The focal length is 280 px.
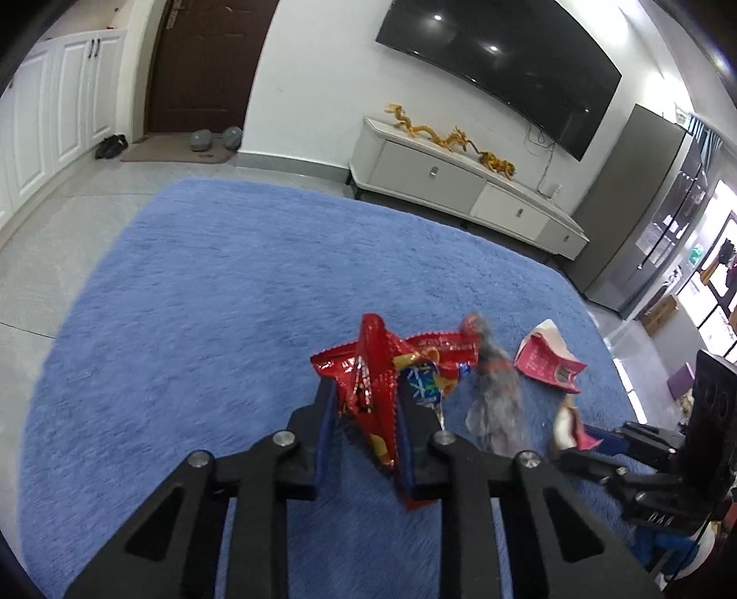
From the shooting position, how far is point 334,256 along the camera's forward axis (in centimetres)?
22.6

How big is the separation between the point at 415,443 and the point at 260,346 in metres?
0.11

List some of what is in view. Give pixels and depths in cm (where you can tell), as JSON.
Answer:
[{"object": "crumpled clear plastic bottle", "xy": [495, 396]}, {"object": "blue rug", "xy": [207, 299], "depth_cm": 15.9}, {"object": "grey fridge", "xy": [645, 207]}, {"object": "red snack wrapper", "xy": [375, 368], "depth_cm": 10.2}, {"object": "white TV cabinet", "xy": [460, 184], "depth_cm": 126.2}]

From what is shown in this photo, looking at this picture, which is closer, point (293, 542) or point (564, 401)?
point (293, 542)

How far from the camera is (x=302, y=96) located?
3.508 feet

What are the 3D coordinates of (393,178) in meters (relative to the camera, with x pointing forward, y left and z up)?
(1.205, -0.139, 0.612)

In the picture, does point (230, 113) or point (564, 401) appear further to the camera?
point (230, 113)

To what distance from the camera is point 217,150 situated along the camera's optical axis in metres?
1.37

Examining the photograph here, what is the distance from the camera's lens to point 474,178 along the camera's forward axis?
124.1cm

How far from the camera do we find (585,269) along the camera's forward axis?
1.70 meters

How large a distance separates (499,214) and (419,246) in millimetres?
1444

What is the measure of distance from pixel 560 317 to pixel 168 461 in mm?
401

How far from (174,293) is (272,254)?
8.1 cm

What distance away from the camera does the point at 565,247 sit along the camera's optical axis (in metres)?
1.69

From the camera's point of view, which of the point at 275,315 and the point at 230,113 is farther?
the point at 230,113

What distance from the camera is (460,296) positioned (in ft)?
0.81

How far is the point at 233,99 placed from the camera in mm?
1375

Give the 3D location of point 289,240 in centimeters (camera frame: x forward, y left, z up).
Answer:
(22.2, 6.1, 5.8)
